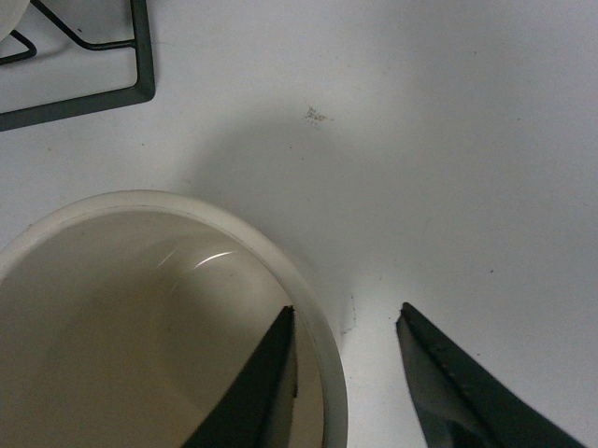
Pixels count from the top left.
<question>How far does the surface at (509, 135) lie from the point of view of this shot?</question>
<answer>Around 6.5 inches</answer>
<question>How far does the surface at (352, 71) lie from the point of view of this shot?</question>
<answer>Around 7.0 inches</answer>
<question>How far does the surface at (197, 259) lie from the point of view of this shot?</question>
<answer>Around 6.8 inches</answer>
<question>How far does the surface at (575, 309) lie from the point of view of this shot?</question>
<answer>Around 6.1 inches</answer>
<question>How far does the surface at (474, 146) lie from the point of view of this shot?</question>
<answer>Around 6.6 inches</answer>
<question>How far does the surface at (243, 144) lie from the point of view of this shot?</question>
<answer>Around 7.1 inches</answer>
